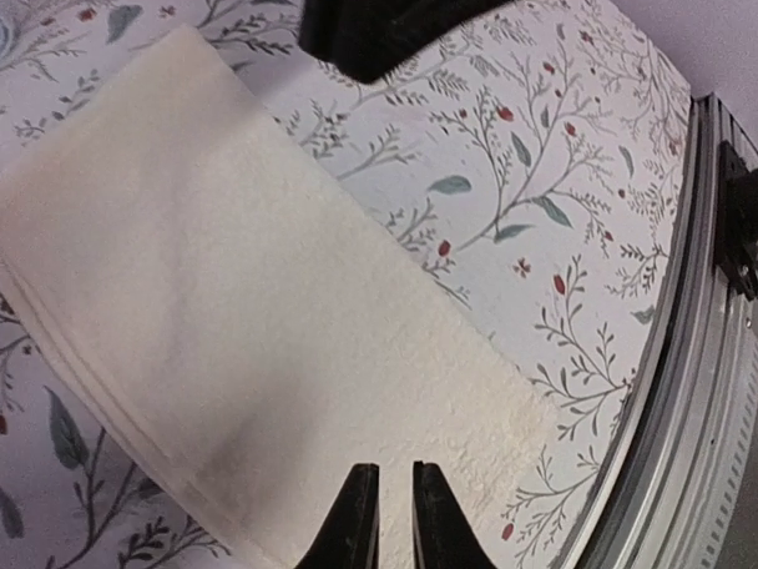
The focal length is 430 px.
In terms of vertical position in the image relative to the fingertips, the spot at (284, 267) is further up.
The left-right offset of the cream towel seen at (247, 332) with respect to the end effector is 2.2 inches to the left.
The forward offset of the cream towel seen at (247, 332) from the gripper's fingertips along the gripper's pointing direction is 2.6 inches.
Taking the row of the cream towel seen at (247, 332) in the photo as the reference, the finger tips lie below it.
